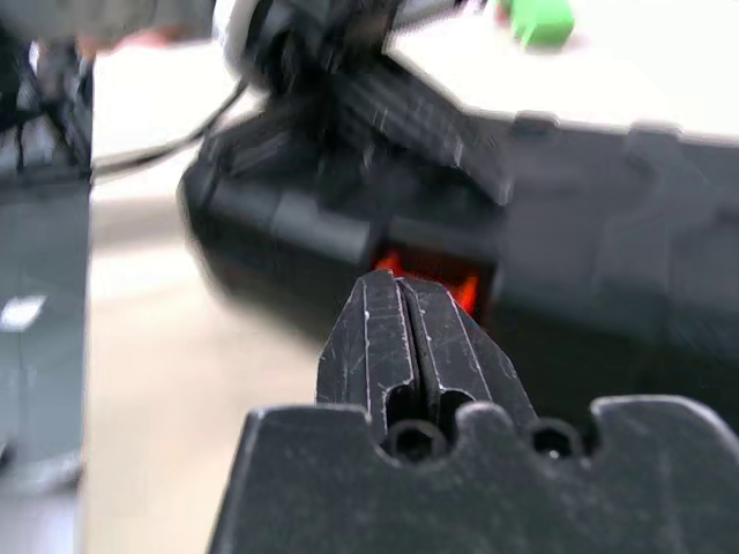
Input: Is the separation between the spot at <467, 381> and the camera under 4 inches?
Output: Yes
Input: How much distance lies between the spot at <467, 381> and the spot at <620, 257>, point to point? Roughly is fine.
Output: 3 inches
Input: Please tell me the depth of the spot at <620, 257> as seen from the camera. Roughly is fine.
Output: 4 inches
Input: From this vantage point, how far off is the spot at <580, 286>? Roughly is fine.
Output: 4 inches
Input: So how far away from us is the spot at <321, 215> in this picture? Roughly is fine.
Output: 6 inches
